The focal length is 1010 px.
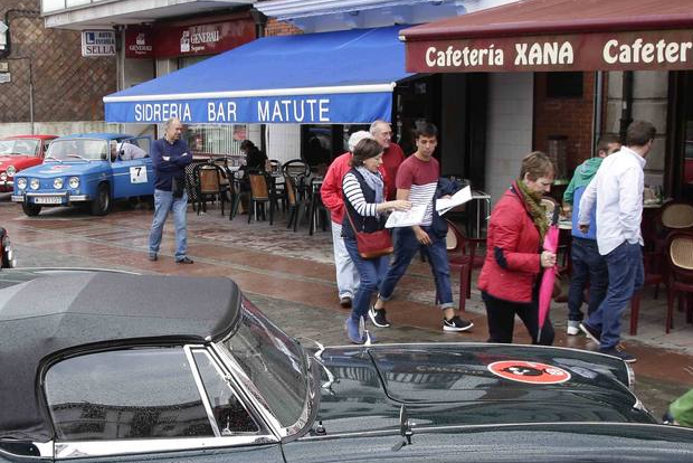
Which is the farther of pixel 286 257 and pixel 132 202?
pixel 132 202

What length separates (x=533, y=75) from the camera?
14849mm

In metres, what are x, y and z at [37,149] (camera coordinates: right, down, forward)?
(-7.02, -1.88, 22.46)

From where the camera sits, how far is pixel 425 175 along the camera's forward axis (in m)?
8.80

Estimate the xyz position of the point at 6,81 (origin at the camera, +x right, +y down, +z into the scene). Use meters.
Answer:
(-10.40, -4.61, 30.18)

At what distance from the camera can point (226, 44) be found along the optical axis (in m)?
21.8

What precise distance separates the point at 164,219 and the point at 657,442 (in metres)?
10.0

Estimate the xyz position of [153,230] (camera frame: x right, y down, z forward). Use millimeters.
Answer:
(-2581, -9, 13337)

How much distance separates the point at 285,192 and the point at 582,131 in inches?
212

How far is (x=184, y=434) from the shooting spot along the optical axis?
3.83m

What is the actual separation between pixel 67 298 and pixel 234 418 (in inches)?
37.4

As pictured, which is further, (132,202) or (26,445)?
(132,202)

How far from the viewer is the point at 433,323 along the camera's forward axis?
9708 millimetres

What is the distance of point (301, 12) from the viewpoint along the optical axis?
1754 centimetres

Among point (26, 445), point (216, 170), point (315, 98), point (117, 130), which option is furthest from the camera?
point (117, 130)

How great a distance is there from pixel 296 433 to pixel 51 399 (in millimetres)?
973

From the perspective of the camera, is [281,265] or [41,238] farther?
[41,238]

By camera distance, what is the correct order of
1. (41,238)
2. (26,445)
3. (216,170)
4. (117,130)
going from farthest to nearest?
(117,130) > (216,170) > (41,238) > (26,445)

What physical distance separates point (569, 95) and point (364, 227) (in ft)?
22.5

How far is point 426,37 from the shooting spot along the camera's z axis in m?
10.5

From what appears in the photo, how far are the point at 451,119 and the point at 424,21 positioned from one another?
1599 millimetres

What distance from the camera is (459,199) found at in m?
8.57

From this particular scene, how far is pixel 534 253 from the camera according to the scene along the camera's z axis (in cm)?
713
